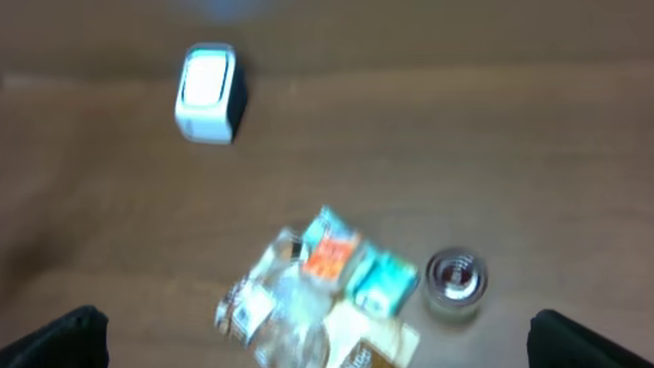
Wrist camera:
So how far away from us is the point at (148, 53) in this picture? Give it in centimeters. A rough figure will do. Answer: Looks like 76 centimeters.
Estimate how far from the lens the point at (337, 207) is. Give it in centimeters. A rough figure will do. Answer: Roughly 59 centimeters.
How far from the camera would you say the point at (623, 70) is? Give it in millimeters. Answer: Around 608 millimeters.
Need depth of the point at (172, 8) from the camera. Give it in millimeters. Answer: It's roughly 652 millimeters from the lens.
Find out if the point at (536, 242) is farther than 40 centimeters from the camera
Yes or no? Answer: Yes.
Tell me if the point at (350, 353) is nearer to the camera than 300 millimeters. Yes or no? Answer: No.
